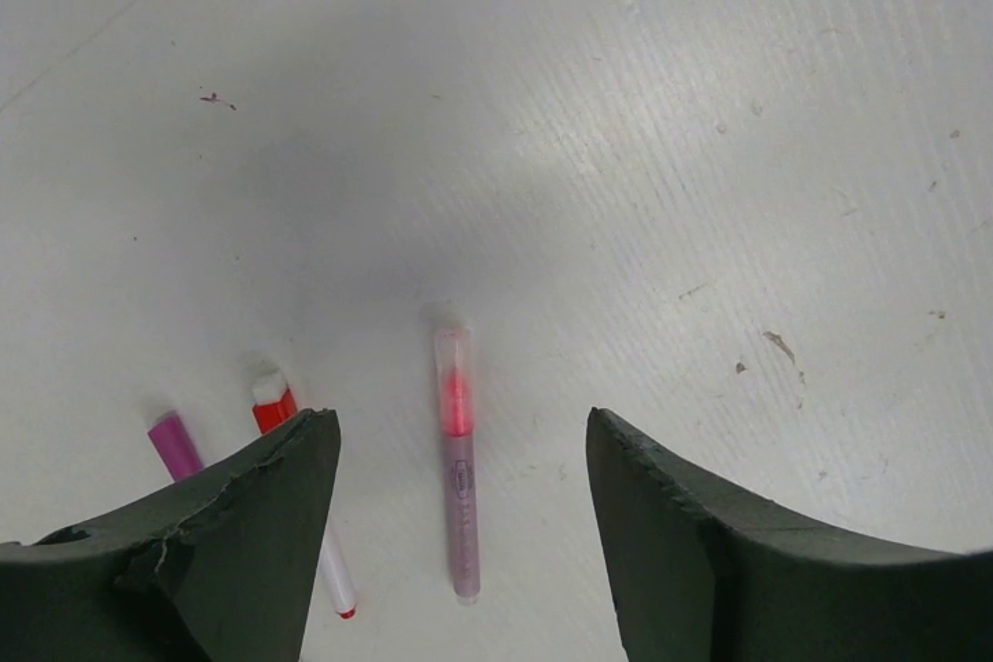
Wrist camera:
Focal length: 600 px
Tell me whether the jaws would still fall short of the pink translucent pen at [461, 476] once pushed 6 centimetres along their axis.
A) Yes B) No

B

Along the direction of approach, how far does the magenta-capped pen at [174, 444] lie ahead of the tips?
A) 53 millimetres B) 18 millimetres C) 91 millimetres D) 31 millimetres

D

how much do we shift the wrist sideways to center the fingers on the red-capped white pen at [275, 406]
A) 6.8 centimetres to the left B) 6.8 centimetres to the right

A

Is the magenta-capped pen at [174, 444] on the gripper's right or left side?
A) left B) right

A

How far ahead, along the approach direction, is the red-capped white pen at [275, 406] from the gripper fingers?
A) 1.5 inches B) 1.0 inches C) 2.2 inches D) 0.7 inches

A

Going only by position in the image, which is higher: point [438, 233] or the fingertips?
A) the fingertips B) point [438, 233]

B

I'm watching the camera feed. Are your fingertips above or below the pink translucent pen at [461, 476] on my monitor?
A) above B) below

A

